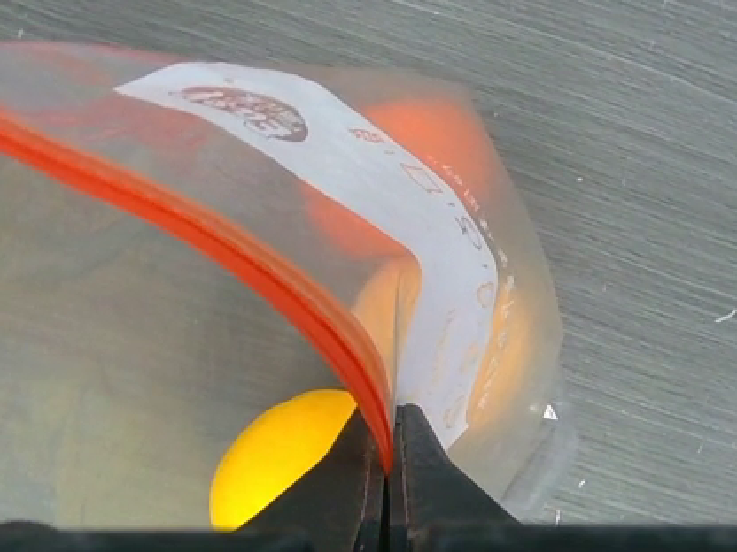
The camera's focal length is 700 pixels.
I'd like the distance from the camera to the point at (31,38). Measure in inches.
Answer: I'd estimate 14.4 inches.
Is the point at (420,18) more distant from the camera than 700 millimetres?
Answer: No
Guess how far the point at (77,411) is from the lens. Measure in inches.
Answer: 13.5 inches or so.
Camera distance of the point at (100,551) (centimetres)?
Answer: It's about 3.4 centimetres away.
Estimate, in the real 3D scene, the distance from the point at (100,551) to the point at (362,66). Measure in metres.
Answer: Around 0.349 metres.
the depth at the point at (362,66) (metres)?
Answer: Looks like 0.362 metres.
